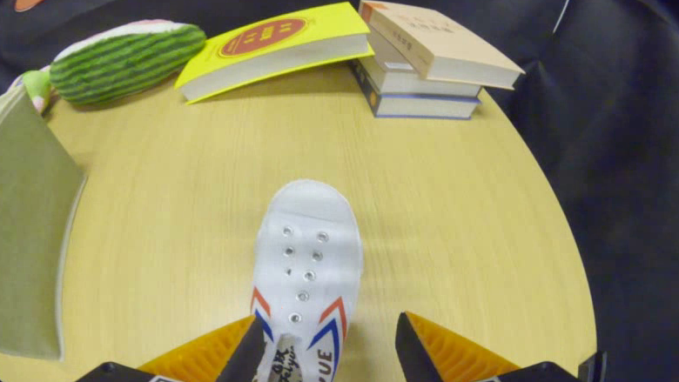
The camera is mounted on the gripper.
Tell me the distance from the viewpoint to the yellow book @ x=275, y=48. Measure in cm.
It's about 30 centimetres away.
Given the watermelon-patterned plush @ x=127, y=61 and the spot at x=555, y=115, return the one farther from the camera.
The spot at x=555, y=115, it's more distant.
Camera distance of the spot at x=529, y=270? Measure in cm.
26 centimetres.
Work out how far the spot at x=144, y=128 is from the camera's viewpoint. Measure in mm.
About 320 millimetres from the camera.
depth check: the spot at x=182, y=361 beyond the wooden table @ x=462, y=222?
No
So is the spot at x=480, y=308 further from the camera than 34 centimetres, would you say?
No
